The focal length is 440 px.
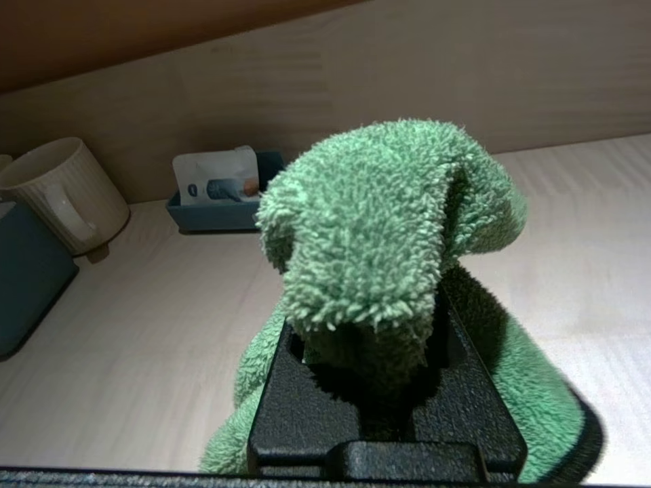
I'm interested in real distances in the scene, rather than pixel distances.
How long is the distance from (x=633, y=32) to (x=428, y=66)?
0.494ft

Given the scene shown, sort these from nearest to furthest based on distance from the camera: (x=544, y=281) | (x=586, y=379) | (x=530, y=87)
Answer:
(x=586, y=379)
(x=544, y=281)
(x=530, y=87)

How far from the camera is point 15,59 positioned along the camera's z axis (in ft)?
1.418

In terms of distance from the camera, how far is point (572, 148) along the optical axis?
39.7cm

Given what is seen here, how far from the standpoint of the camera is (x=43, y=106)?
0.443m

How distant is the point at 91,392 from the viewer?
336 mm

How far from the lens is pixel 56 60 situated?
1.410ft

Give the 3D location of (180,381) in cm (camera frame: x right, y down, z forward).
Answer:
(-10.6, 10.1, 32.1)

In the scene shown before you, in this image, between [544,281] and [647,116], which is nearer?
[544,281]

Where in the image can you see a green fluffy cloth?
[375,216]

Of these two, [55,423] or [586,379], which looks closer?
[586,379]

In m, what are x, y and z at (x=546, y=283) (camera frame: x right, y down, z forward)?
(0.150, 0.027, 0.300)

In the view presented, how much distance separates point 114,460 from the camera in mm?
285

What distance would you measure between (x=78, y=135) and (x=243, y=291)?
0.845 feet

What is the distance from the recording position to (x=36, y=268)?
1.336 ft

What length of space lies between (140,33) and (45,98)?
125 millimetres

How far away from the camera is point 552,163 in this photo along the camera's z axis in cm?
39.1

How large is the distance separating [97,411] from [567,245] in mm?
364
